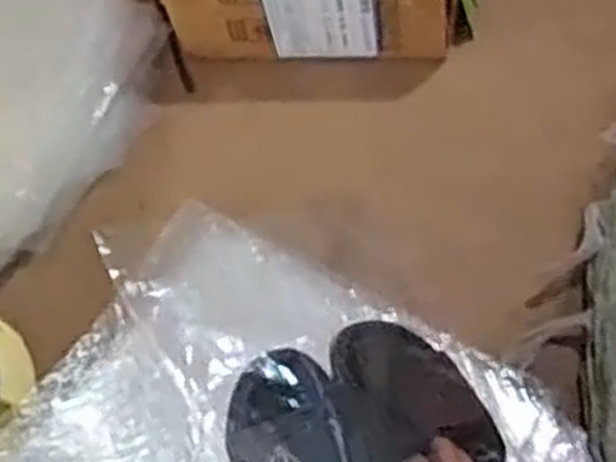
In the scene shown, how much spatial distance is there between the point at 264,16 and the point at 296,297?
290 millimetres

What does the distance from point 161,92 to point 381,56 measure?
0.743 feet

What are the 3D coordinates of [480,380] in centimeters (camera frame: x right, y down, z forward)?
(14.3, 12.1, 78.5)

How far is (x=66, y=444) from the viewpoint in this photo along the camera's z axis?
80.0cm

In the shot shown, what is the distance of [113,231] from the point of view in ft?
3.08

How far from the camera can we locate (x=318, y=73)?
1001mm

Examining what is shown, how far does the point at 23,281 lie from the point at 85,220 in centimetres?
7.7

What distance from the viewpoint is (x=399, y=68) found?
3.240 ft

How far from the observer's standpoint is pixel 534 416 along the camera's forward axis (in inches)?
30.32

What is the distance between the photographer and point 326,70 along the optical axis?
3.276 ft

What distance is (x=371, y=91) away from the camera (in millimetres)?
996

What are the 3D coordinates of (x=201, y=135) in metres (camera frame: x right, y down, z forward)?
(-0.104, -0.099, 0.993)

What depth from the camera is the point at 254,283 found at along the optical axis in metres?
0.85

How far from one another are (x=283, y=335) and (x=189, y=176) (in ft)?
0.76

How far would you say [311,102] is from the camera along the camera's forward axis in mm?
1006

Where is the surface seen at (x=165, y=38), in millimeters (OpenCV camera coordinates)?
(-145, -202, 1015)

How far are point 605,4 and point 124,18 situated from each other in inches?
19.60
